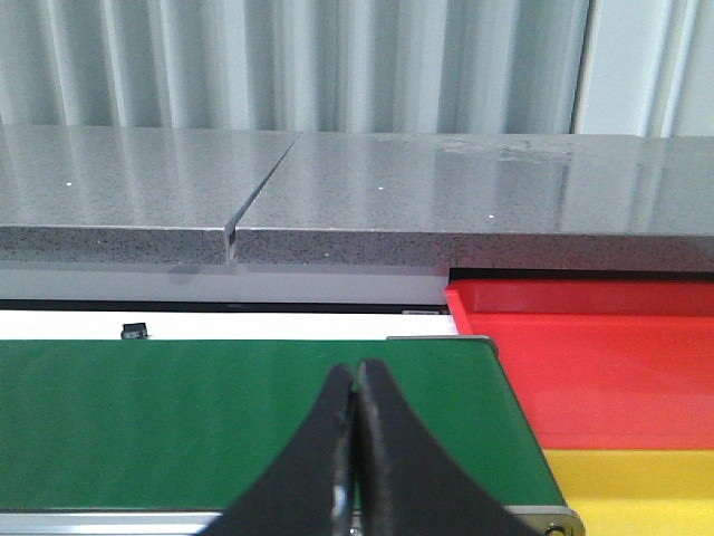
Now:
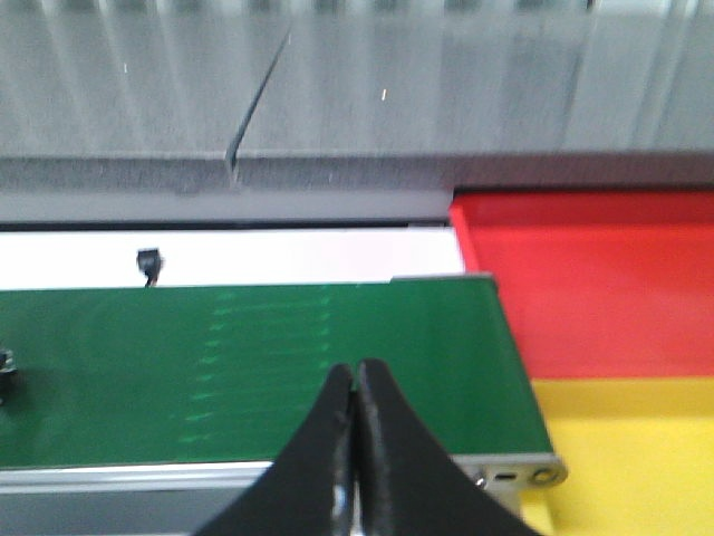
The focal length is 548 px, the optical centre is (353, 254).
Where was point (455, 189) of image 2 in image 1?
[450, 272]
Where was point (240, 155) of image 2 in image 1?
[239, 231]
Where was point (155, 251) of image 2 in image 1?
[141, 325]
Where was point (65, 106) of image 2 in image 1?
[71, 191]
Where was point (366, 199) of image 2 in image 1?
[362, 279]
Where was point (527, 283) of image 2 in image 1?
[528, 363]
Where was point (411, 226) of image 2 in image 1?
[405, 313]
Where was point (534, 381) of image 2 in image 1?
[543, 451]
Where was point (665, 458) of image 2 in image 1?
out of view
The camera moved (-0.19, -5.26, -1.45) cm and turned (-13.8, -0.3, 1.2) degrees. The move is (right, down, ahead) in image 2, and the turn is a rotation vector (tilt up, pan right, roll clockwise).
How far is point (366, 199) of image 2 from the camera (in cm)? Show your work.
In image 1: (362, 279)
Lens distortion: small
Without the rotation = (362, 279) rotated by (13.8, 0.3, -1.2) degrees = (364, 145)
Disparity in y = 145 − 199 = -54 px
Pixels from centre = 145 − 254 = -109 px
Depth = (focal length × move down − pixels from centre × move ahead) ÷ disparity = (548 × (-5.26) − (-109) × (-1.45)) ÷ (-54) = (-2882.48 − 158.05) ÷ (-54) = -3040.53 ÷ (-54) = 56.3 cm
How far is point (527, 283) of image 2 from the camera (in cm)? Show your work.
In image 1: (528, 363)
Lens distortion: small
Without the rotation = (528, 363) rotated by (13.8, 0.3, -1.2) degrees = (529, 226)
Disparity in y = 226 − 283 = -57 px
Pixels from centre = 226 − 254 = -28 px
Depth = (focal length × move down − pixels from centre × move ahead) ÷ disparity = (548 × (-5.26) − (-28) × (-1.45)) ÷ (-57) = (-2882.48 − 40.6) ÷ (-57) = -2923.08 ÷ (-57) = 51.3 cm
